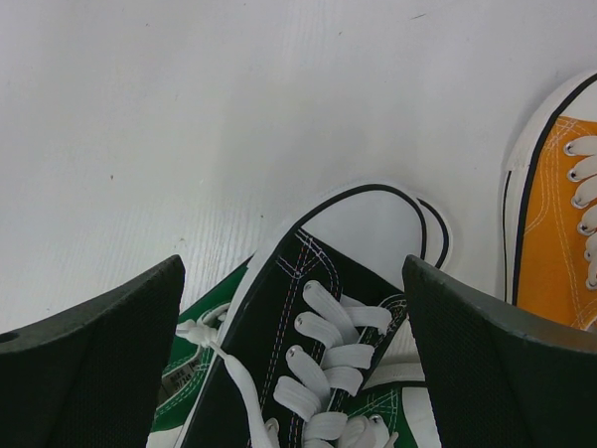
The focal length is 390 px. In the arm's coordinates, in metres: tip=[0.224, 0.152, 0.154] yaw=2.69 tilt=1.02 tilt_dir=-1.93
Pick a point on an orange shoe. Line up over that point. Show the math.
Orange shoe: pixel (559, 192)
Where the gripper would land: (308, 265)
Gap right in the image ≈ 0.151 m
Gap up in the image ≈ 0.043 m
Image right, in the arm's axes = (cos(yaw), sin(yaw)) = (cos(2.69), sin(2.69)) = (-0.900, 0.436)
Image up, in the arm's axes = (-sin(yaw), cos(yaw)) = (-0.436, -0.900)
Move = gap right × image right + gap up × image up = 0.151 × (-0.900, 0.436) + 0.043 × (-0.436, -0.900) = (-0.155, 0.027) m
New position = tip + move = (0.224, 0.152) + (-0.155, 0.027) = (0.069, 0.179) m
Length of the move = √((-0.155)² + 0.027²) = 0.157 m
Lined up already (within 0.02 m)? 0.157 ≥ 0.02, so no
